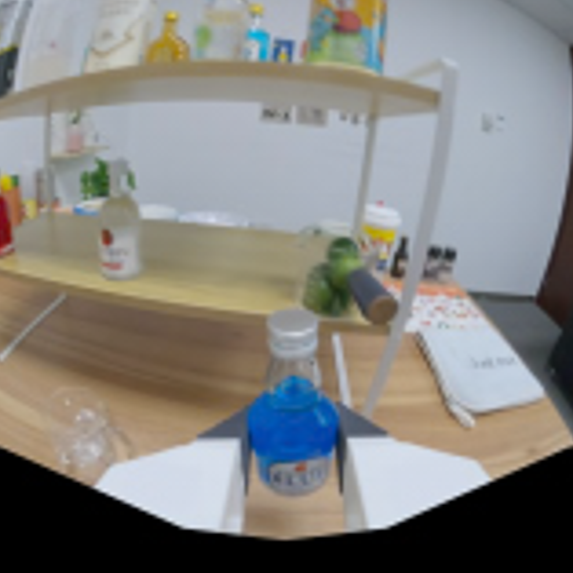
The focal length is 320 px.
Operator: Depth check: which is nearer the camera, the spot at pixel x=406, y=129 or the spot at pixel x=169, y=490?
Robot: The spot at pixel x=169, y=490.
Operator: How far away does the spot at pixel x=556, y=293 sit from the point where this was shot? I need it in feet.
Robot: Approximately 6.7 ft.
Operator: Do you think the spot at pixel x=545, y=304 or the spot at pixel x=290, y=114 is closer to the camera?
Robot: The spot at pixel x=290, y=114.
